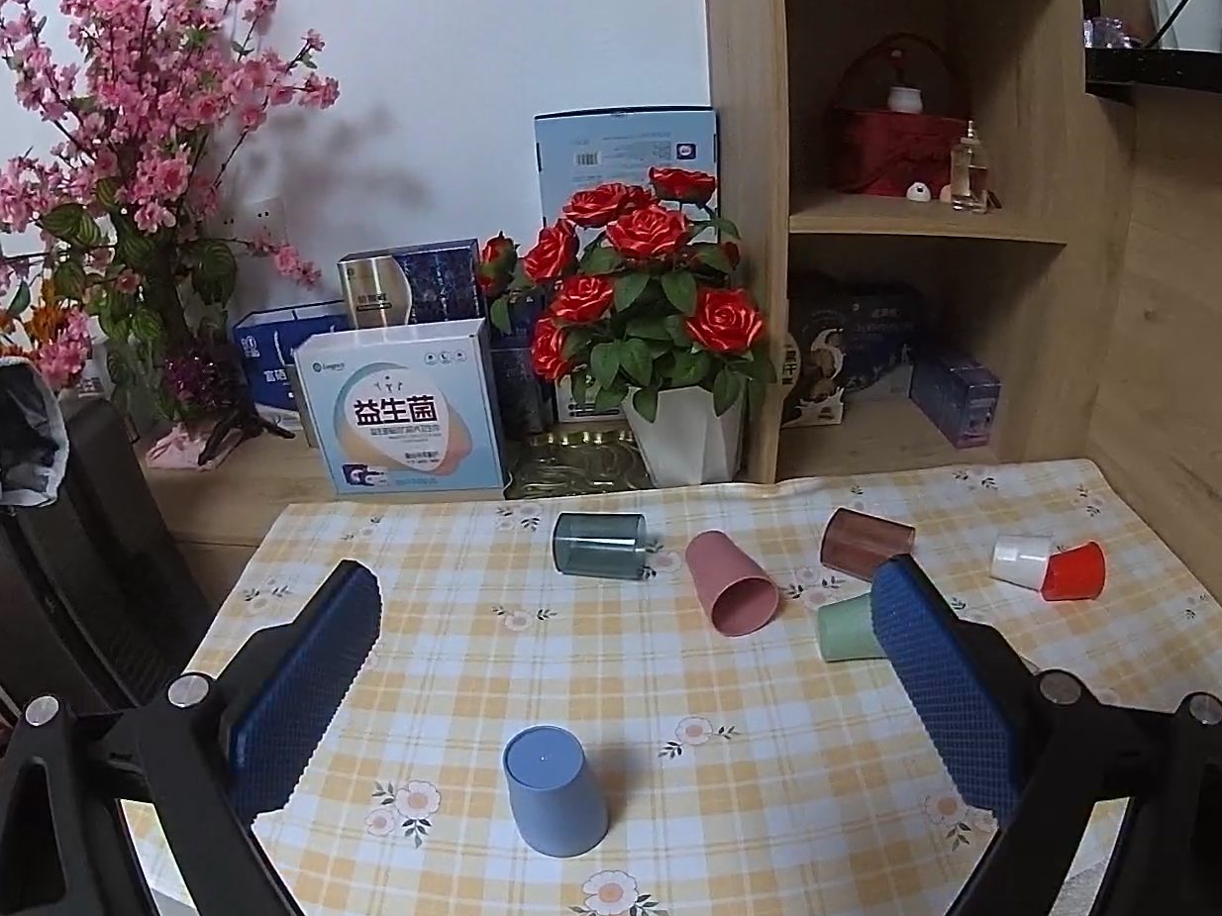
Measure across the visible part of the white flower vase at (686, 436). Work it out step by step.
Actual span ≈ 12.5 cm
Opposite edges: (638, 441), (740, 431)
Apparent span = sqrt((740 - 638)^2 + (441 - 431)^2) = 102 px
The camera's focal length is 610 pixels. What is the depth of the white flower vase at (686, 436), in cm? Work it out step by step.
Distance from the camera = focal length * actual span / apparent span = 610 * 12.5 / 102 = 74.8 cm
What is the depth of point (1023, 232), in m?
0.601
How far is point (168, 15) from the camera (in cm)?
65.9
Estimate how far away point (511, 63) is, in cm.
83.7
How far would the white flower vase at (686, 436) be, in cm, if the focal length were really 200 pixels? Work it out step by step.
Distance from the camera = focal length * actual span / apparent span = 200 * 12.5 / 102 = 24.5 cm
